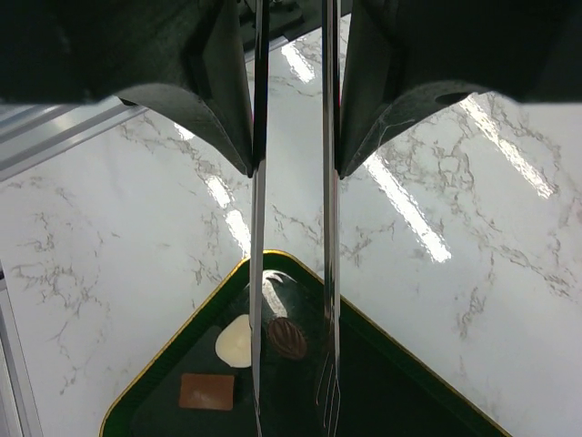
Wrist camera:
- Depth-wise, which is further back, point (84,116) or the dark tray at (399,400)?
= point (84,116)
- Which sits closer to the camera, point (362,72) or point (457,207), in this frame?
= point (362,72)
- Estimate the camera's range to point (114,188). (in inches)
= 12.4
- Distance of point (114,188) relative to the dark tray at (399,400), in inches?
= 11.3
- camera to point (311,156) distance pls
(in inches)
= 12.2
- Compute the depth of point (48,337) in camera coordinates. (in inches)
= 10.8
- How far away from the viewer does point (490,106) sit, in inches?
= 12.4
